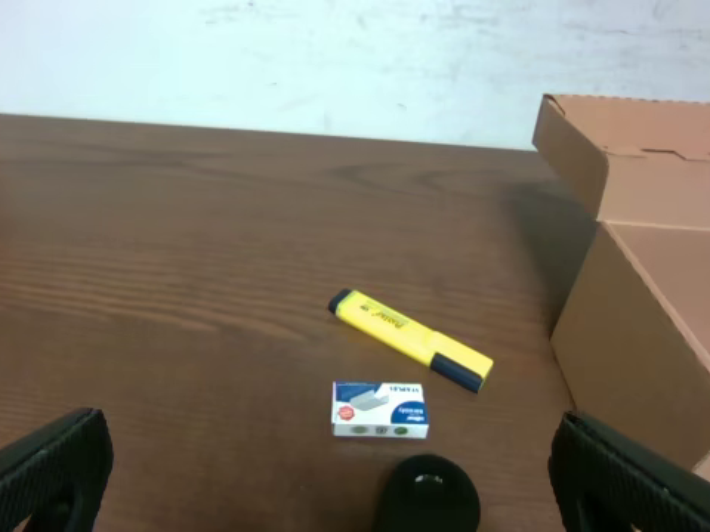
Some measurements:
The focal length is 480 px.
<question>What's the distance to the spot at pixel (96,141) from the camera position, in centimetres?</question>
<answer>Somewhere near 56 centimetres.</answer>
<question>is the spot at pixel (123,238) behind the spot at pixel (249,59) depth-wise
Yes or no?</question>
<answer>No.</answer>
<question>which one is more distant the spot at pixel (123,45) or the spot at pixel (610,389)</question>
<answer>It would be the spot at pixel (123,45).</answer>
<question>Distance of the spot at pixel (333,59) from the lens, in centimetres?</question>
<answer>I'd say 56 centimetres.</answer>
<question>what's the real distance the spot at pixel (610,389) to the spot at pixel (249,59)
Give it in centimetres.</question>
<answer>About 50 centimetres.</answer>
<question>How far back from the lens is the spot at pixel (22,90), in centimetres?</question>
<answer>I'd estimate 59 centimetres.</answer>
